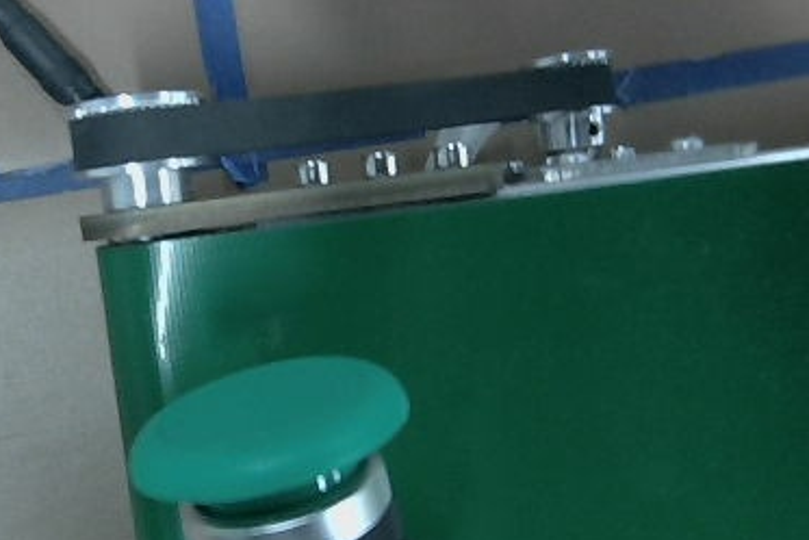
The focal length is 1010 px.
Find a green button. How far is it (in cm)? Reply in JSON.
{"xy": [280, 428], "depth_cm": 14.2}
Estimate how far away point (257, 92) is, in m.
0.260
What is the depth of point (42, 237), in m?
0.258
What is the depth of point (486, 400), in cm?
20.0
